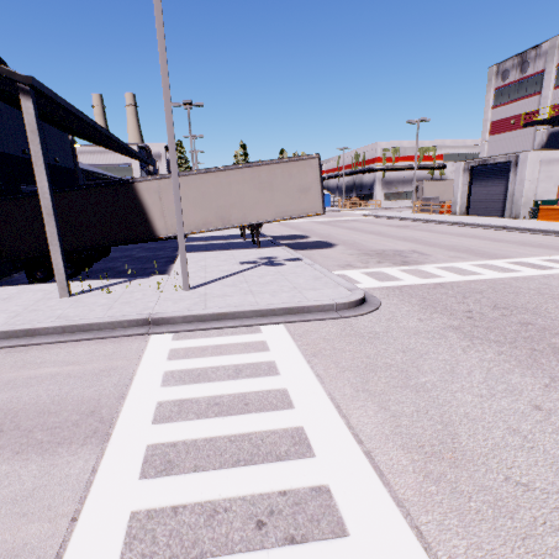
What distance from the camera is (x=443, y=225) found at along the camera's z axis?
32694mm

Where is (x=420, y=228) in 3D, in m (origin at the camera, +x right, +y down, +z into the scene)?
(10.37, -3.61, 30.31)

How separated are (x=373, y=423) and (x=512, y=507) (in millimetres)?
1653

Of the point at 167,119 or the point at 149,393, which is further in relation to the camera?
the point at 167,119

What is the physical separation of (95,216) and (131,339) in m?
12.2

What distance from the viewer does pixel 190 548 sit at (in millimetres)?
3006

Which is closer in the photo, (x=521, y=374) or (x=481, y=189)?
(x=521, y=374)

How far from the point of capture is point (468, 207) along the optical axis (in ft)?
125

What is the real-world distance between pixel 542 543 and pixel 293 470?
2.14m

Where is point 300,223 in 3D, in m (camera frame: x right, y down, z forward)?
(2.02, -5.46, 40.98)

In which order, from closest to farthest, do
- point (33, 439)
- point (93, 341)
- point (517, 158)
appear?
point (33, 439), point (93, 341), point (517, 158)

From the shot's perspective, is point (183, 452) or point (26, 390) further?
point (26, 390)

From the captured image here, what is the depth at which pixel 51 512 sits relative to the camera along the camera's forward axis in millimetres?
3384

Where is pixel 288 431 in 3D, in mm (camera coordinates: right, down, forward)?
(96, 1848, 4634)

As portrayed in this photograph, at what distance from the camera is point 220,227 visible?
19.2 metres

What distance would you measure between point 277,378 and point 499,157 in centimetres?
3482

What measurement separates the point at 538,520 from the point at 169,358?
5643mm

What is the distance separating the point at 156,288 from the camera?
11.7m

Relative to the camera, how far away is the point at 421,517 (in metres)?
3.30

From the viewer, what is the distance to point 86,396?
560 centimetres

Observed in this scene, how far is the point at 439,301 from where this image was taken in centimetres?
1020

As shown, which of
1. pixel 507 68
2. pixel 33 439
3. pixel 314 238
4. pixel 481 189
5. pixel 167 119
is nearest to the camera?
pixel 33 439

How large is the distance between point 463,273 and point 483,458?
10.5 meters
